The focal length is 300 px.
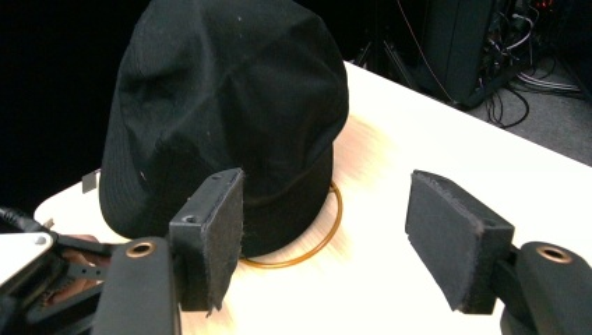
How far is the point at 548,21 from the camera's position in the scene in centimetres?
130.1

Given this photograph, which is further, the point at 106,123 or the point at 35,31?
the point at 106,123

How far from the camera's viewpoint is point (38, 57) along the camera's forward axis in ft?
2.77

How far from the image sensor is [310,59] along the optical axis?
0.22m

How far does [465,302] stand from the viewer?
73mm

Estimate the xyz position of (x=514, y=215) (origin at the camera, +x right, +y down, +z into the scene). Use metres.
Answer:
(0.232, 0.051, 0.319)

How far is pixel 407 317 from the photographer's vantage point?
0.897 ft

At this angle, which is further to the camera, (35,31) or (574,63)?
(574,63)

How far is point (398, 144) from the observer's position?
0.42 m

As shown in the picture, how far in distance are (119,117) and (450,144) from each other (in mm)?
390

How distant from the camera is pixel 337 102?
0.790 feet

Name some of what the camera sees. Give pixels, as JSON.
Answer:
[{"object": "yellow ring", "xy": [330, 235]}]

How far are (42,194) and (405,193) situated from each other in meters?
1.21

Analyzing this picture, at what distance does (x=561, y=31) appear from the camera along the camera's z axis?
1.31m

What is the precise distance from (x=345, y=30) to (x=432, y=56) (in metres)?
0.40

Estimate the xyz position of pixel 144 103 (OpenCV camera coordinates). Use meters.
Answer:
(-0.113, -0.047, 0.227)

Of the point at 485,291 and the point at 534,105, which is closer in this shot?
the point at 485,291

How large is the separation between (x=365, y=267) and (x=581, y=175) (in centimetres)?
26.5
